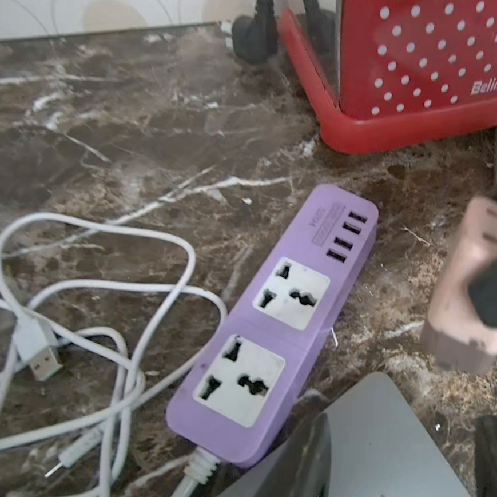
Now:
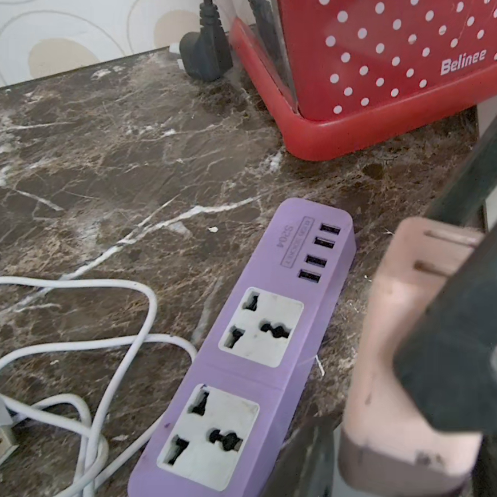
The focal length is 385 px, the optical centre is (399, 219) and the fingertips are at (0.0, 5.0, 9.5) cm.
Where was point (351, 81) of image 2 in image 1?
[392, 87]
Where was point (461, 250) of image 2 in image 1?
out of view
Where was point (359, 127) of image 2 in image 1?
[392, 129]
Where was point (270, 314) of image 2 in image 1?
[299, 284]
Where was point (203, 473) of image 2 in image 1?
[232, 410]
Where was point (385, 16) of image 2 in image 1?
[432, 36]
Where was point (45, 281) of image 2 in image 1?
[91, 223]
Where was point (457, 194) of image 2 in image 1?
out of view
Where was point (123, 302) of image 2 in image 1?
[160, 254]
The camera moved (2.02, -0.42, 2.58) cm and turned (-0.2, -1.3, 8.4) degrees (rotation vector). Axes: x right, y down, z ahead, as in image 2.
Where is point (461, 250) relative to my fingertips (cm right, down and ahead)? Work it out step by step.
Same point in image 1: out of view, so can't triangulate
Estimated depth ~ 8.2 cm
Right of the camera = (x - centre x) * depth / focal length = (461 - 399) * 8.2 / 385 = 1.3 cm
Down from the camera = (y - centre y) * depth / focal length = (250 - 219) * 8.2 / 385 = 0.7 cm
From the fingertips = (right, down, depth) - fingertips = (1.3, 0.7, 8.2) - (0.0, 5.0, 9.5) = (1.3, -4.3, -1.3) cm
Between the fingers? no
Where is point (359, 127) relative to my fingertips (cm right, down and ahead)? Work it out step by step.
Same point in image 1: (392, 129)
Lens distortion: small
Corrected for the turn = (392, 129) rotated by (0.2, 1.3, -8.4) degrees = (388, 129)
Disparity in x = 388 - 359 = 29 px
Pixels from centre = 388 - 399 = -11 px
Depth = (focal length * move right - pixels from centre * move ahead) / disparity = (385 * 2.02 - (-11) * 2.58) / 29 = (777.7 - (-28.38)) / 29 = 806.08 / 29 = 27.8 cm
Right of the camera ~ -2.9 cm
Down from the camera ~ -6.2 cm
From the fingertips = (right, down, depth) - fingertips = (-2.9, -6.2, 27.8) - (0.0, 5.0, 9.5) = (-2.9, -11.2, 18.3) cm
Between the fingers? no
